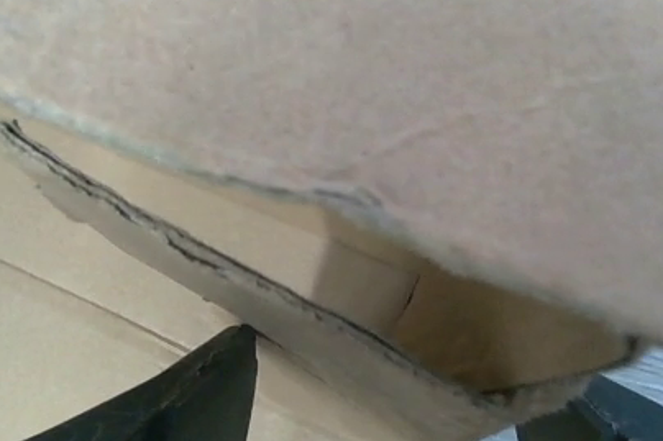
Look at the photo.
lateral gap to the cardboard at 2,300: left by 15.7 cm
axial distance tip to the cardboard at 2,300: 7.4 cm
